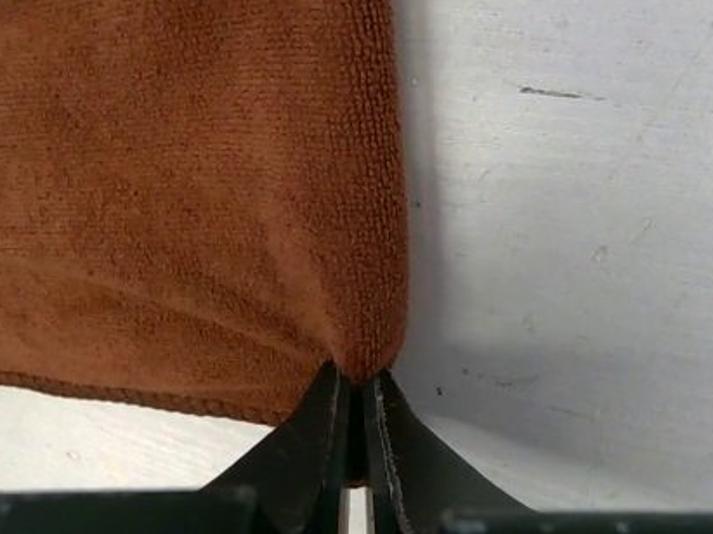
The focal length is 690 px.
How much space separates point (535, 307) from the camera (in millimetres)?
128

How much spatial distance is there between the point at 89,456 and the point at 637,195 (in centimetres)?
17.2

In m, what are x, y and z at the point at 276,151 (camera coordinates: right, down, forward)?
(-0.015, -0.022, 0.130)

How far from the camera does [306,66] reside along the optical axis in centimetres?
12.1

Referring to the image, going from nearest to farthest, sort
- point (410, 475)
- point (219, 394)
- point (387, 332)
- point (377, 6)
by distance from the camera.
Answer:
1. point (410, 475)
2. point (377, 6)
3. point (387, 332)
4. point (219, 394)

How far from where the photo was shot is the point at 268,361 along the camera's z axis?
15.5cm

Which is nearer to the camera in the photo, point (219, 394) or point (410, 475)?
point (410, 475)

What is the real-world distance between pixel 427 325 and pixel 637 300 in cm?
4.1

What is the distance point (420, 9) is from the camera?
11.4 centimetres

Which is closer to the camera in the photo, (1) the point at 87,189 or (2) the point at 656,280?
(2) the point at 656,280

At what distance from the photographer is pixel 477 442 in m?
0.146

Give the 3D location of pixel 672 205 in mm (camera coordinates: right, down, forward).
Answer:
(52, -10, 111)

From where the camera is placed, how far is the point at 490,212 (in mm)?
124

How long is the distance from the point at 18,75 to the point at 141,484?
0.119 metres

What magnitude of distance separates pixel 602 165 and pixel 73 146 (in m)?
0.109

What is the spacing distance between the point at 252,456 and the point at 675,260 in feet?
0.252

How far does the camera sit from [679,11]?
0.100m

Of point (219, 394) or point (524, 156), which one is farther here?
point (219, 394)

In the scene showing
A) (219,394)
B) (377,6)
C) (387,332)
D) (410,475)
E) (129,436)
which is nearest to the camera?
(410,475)

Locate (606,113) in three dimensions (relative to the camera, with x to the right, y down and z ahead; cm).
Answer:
(4.0, -2.5, 11.0)

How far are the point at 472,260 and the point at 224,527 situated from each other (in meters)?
0.102

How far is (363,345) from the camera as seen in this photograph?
13.5 centimetres

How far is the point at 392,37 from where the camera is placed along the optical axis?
116mm
